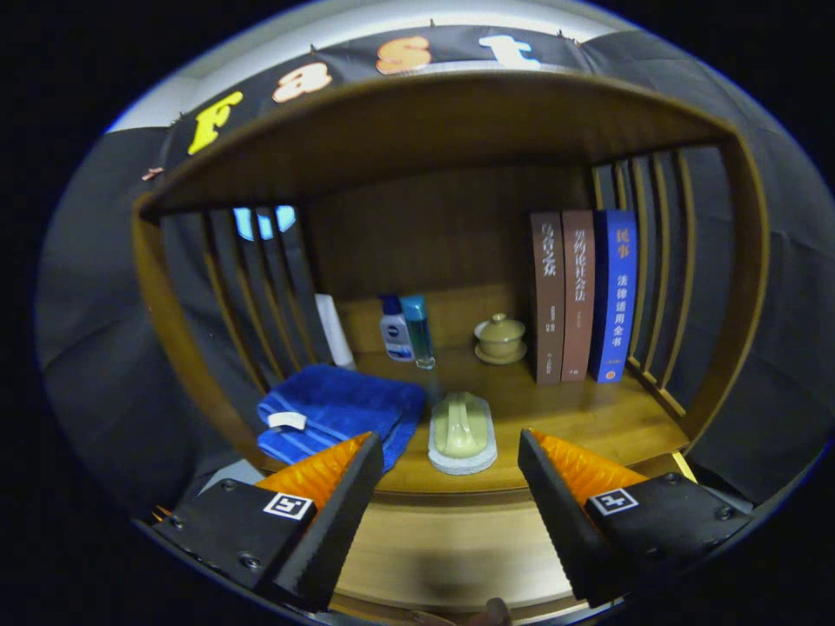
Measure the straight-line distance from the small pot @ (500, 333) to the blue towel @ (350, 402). 25.1 centimetres
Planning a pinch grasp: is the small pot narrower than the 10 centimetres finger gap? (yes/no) yes
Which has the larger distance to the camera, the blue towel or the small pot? the small pot
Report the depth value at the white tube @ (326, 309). 44.6 centimetres
